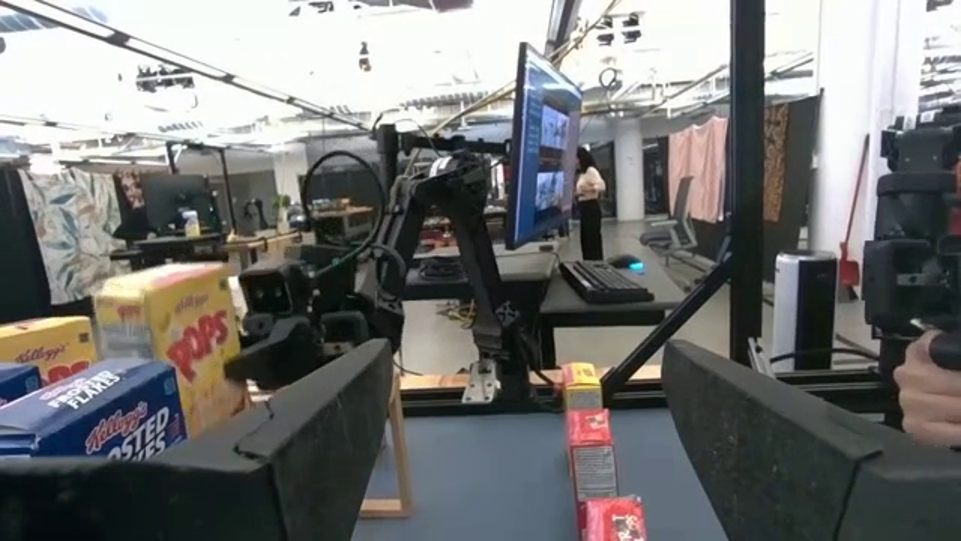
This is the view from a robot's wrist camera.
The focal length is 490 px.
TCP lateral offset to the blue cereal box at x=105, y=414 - 17 centimetres to the left
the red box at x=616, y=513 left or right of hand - right
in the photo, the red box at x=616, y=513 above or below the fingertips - below
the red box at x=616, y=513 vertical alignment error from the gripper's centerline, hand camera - 23 centimetres down
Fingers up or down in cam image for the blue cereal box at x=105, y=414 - down
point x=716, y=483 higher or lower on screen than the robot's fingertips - lower
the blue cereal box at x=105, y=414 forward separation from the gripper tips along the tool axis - 7 centimetres
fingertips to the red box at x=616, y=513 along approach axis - 17 centimetres
